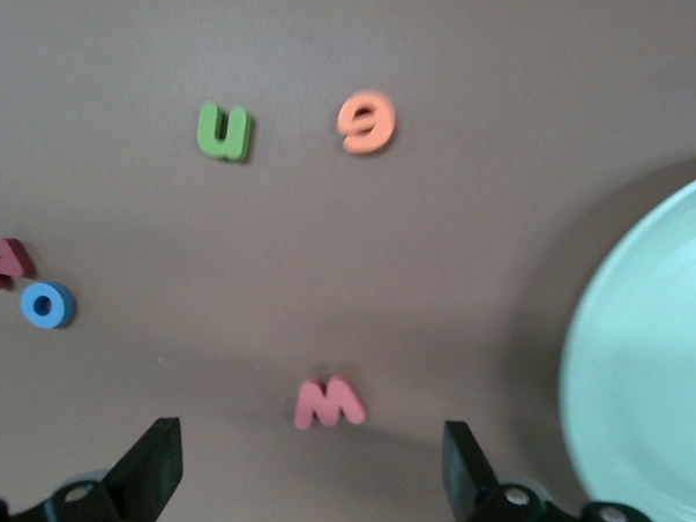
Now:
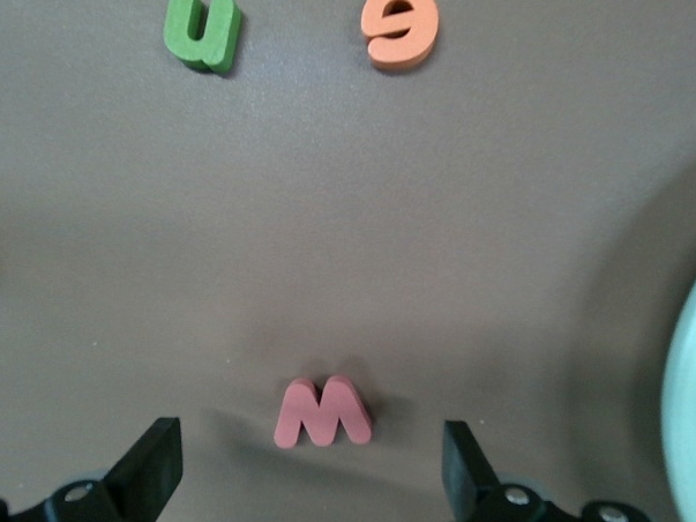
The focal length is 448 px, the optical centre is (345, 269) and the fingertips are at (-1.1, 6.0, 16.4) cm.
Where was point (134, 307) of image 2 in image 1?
[187, 332]
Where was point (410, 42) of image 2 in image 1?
[374, 136]
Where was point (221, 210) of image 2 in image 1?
[244, 258]
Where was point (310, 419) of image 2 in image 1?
[319, 408]
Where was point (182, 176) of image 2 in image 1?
[215, 235]
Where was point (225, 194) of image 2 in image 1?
[246, 246]
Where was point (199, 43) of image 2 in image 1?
[223, 143]
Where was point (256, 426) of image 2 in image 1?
[280, 415]
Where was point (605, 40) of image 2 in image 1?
[521, 125]
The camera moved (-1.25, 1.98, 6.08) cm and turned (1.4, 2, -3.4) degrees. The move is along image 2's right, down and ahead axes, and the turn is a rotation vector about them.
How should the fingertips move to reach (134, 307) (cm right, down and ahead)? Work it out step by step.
Same point in image 1: (187, 332)
Lens distortion: small
Corrected for the turn = (187, 332) rotated by (-1.4, -2, 3.4) degrees = (165, 334)
Parallax in x = 165 - 134 = 31 px
Pixels from centre = 165 - 345 = -180 px
Depth = (focal length × move right - pixels from centre × move ahead) / parallax = (448 × (-1.25) - (-180) × 6.08) / 31 = (-560 - (-1094.4)) / 31 = 534.4 / 31 = 17.2 cm
Right of the camera = (x - centre x) × depth / focal length = (134 - 345) × 17.2 / 448 = -8.1 cm
Down from the camera = (y - centre y) × depth / focal length = (307 - 269) × 17.2 / 448 = 1.5 cm
Offset = (right, down, depth) - fingertips = (-8.1, 1.5, 17.2) - (-1.1, 6.0, 16.4) = (-7.0, -4.5, 0.8) cm
Is that point where the fingertips would close? no
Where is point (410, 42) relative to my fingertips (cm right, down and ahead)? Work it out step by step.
Same point in image 1: (374, 136)
Lens distortion: small
Corrected for the turn = (374, 136) rotated by (-1.4, -2, 3.4) degrees = (366, 150)
Parallax in y = 150 - 42 = 108 px
Pixels from centre = 150 - 269 = -119 px
Depth = (focal length × move down - pixels from centre × move ahead) / parallax = (448 × 1.98 - (-119) × 6.08) / 108 = (887.04 - (-723.52)) / 108 = 1610.56 / 108 = 14.9 cm
Right of the camera = (x - centre x) × depth / focal length = (410 - 345) × 14.9 / 448 = 2.2 cm
Down from the camera = (y - centre y) × depth / focal length = (42 - 269) × 14.9 / 448 = -7.5 cm
Offset = (right, down, depth) - fingertips = (2.2, -7.5, 14.9) - (-1.1, 6.0, 16.4) = (3.3, -13.5, -1.5) cm
Is that point where the fingertips would close? no
